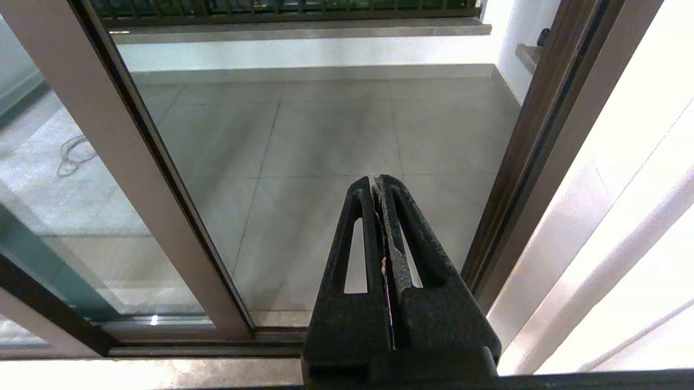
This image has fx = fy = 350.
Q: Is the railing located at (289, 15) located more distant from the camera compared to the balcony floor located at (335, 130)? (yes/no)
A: yes
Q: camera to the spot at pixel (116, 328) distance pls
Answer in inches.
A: roughly 36.1 inches
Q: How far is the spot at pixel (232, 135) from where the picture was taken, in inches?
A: roughly 61.8 inches
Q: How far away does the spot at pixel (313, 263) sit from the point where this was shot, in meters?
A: roughly 1.123 meters
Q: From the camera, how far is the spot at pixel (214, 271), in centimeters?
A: roughly 71.0 centimeters
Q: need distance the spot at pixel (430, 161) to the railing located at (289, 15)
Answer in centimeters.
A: roughly 113.4 centimeters
